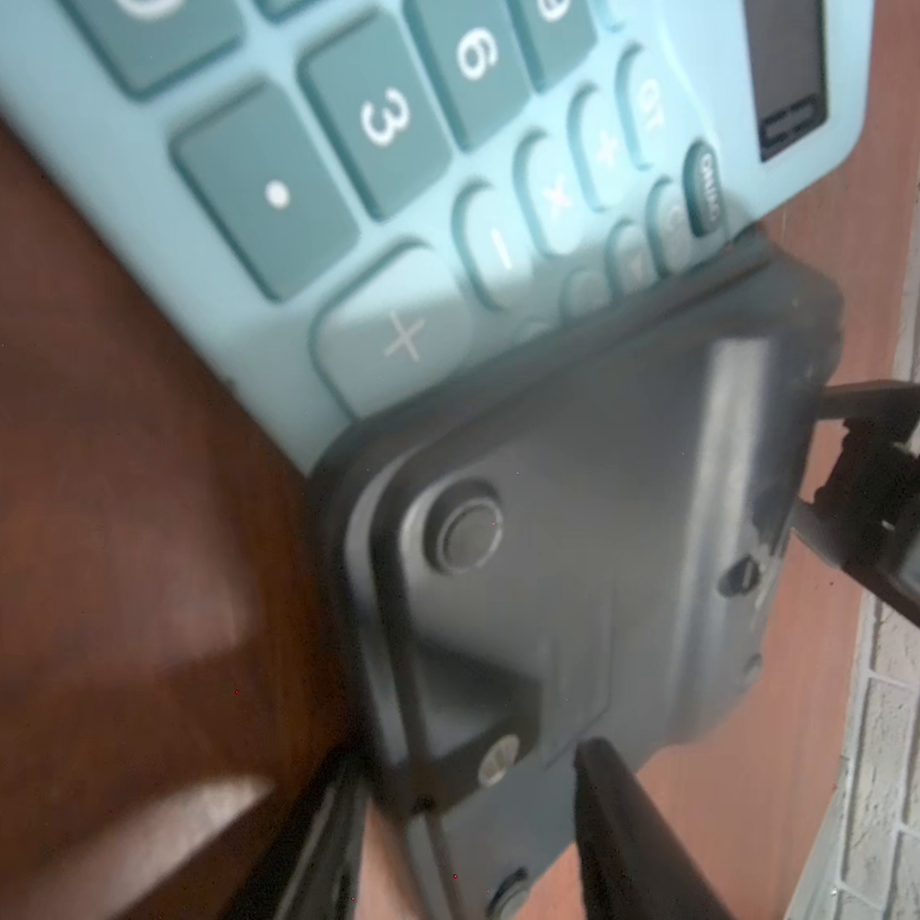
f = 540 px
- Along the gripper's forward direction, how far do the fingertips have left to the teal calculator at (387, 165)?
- 12 millimeters
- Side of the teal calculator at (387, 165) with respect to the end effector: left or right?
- left
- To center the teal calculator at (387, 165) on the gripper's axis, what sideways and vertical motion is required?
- left by 11 millimeters, up by 88 millimeters
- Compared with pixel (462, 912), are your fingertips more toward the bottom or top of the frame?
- top
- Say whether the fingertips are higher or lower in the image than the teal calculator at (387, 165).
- lower
